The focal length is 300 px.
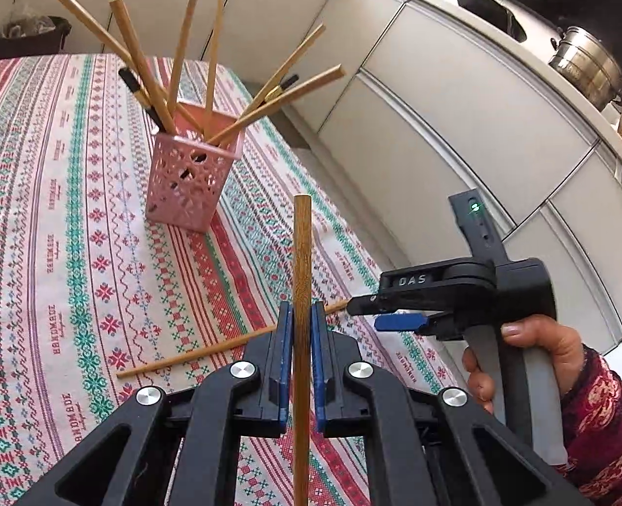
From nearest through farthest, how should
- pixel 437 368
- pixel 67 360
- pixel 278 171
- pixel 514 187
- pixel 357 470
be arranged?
pixel 67 360 < pixel 357 470 < pixel 437 368 < pixel 278 171 < pixel 514 187

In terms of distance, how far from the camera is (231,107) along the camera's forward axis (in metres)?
0.490

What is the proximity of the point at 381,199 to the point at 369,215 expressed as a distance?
7.7 centimetres

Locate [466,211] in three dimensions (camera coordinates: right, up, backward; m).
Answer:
(0.128, 0.032, -0.223)

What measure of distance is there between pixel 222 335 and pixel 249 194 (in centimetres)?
19.3

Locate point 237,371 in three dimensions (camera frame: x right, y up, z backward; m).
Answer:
(-0.020, -0.033, -0.078)

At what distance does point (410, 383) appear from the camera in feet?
1.027

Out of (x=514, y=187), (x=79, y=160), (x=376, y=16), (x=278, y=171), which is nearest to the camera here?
(x=79, y=160)

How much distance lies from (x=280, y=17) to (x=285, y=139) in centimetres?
52.3

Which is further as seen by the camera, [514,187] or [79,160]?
[514,187]

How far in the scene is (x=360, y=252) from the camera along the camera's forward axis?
1.350 feet

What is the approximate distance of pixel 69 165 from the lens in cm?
25.4

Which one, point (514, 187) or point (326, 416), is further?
point (514, 187)

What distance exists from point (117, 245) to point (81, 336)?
9.7 cm

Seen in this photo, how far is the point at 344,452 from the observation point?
9.11 inches

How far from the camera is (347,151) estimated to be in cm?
103.7

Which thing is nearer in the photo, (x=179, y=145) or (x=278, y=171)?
(x=179, y=145)

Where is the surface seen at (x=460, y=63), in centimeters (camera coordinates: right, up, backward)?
(42.8, 52.6, -65.2)

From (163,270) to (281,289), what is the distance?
0.121 m

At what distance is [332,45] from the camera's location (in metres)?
0.980

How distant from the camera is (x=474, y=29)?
0.580 meters

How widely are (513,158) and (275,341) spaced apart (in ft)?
2.576

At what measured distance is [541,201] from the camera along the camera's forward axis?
579mm
